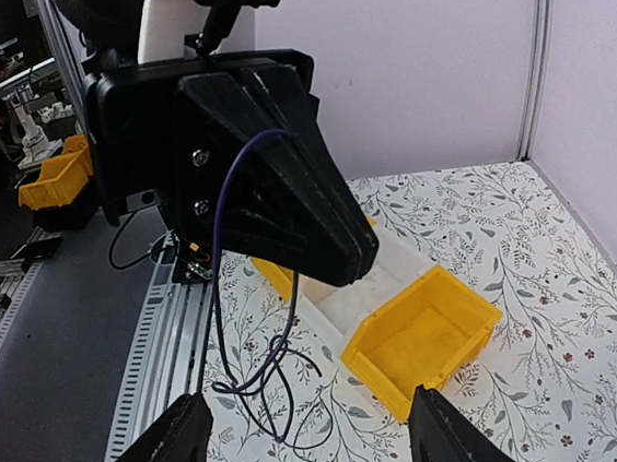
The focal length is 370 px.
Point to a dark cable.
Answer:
(214, 310)

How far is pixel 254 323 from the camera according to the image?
556 millimetres

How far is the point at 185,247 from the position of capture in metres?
0.68

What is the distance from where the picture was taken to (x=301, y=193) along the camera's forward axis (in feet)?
0.33

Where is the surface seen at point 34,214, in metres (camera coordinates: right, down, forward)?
(-0.698, -0.037, 0.773)

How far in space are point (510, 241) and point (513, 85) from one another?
388 millimetres

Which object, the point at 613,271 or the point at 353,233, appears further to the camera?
the point at 613,271

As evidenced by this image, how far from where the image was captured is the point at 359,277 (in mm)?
105

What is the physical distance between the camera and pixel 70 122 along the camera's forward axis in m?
1.10

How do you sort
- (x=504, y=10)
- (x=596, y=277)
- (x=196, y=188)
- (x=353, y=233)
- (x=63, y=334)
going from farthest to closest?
(x=504, y=10) → (x=63, y=334) → (x=596, y=277) → (x=196, y=188) → (x=353, y=233)

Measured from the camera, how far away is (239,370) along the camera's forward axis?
0.50 metres

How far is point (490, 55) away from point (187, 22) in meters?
0.77

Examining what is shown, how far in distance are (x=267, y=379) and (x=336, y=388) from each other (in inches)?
3.72

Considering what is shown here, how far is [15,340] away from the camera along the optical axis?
55.9 centimetres

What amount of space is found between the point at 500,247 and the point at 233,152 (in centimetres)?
61.4

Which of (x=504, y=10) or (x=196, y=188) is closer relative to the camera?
(x=196, y=188)

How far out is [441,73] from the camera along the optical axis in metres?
0.71

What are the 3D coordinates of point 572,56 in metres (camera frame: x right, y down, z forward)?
(0.533, -0.345, 0.561)
